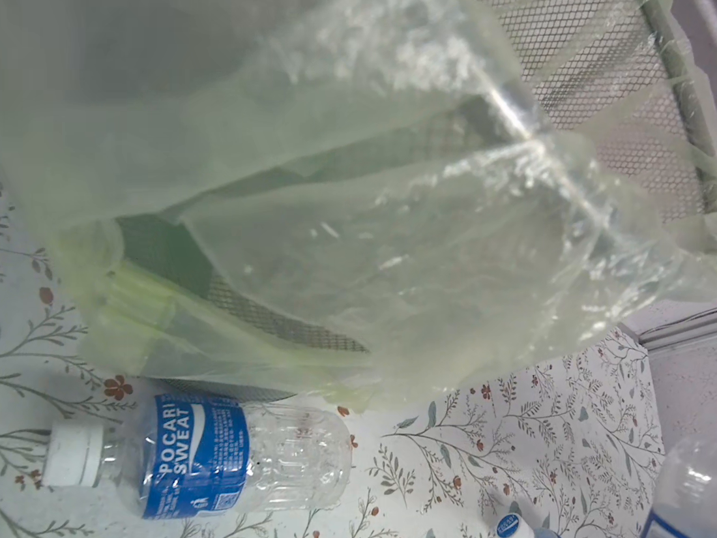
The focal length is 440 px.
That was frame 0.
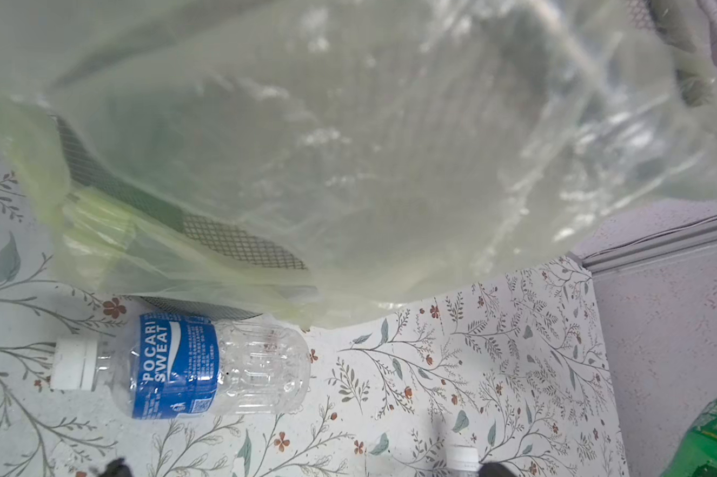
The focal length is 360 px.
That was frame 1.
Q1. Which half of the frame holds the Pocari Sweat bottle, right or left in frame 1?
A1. left

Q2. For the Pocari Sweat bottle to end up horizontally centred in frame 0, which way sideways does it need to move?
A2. right

